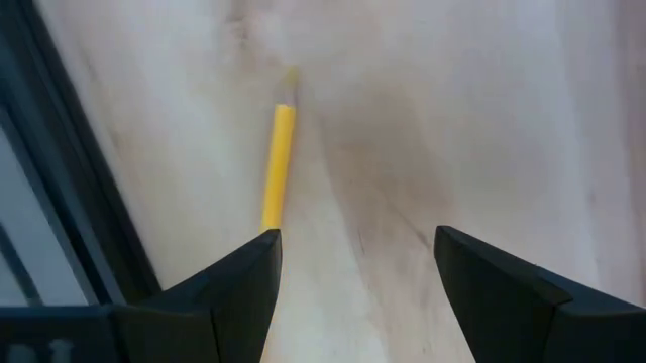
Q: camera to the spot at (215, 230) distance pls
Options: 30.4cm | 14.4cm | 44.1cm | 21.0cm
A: 14.4cm
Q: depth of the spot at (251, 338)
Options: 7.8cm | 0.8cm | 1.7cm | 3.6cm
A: 7.8cm
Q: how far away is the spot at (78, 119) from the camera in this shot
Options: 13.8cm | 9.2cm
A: 13.8cm
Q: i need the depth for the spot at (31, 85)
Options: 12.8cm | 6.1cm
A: 12.8cm
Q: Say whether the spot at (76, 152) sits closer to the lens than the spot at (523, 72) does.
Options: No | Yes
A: No
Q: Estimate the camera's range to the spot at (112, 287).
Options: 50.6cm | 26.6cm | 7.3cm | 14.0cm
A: 14.0cm
